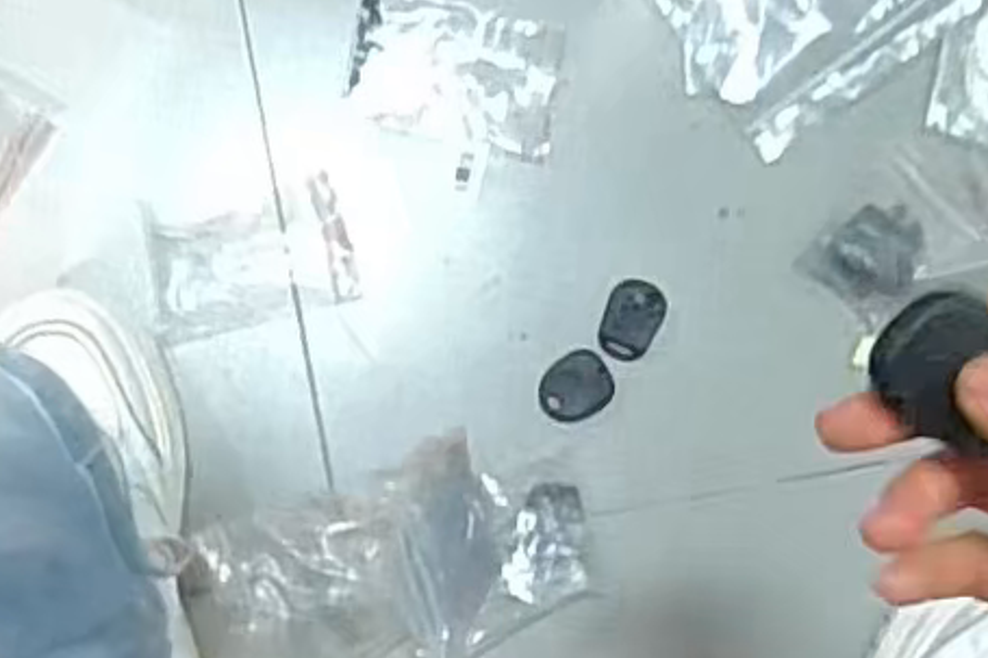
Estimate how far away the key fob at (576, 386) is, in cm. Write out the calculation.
Endpoints: (537, 388), (616, 387)
True size ≈ 3.9 cm
Size in pixels = √((616 − 537)² + (388 − 387)²) = 79 px
Focal length ≈ 1260 px
Distance = focal length × true size ÷ size in pixels = 1260 × 3.9 ÷ 79 = 62.2 cm
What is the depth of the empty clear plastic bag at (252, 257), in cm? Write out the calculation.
Endpoints: (150, 282), (350, 231)
True size ≈ 10.2 cm
Size in pixels = √((350 − 150)² + (282 − 231)²) = 206 px
Distance = focal length × true size ÷ size in pixels = 1260 × 10.2 ÷ 206 = 62.4 cm
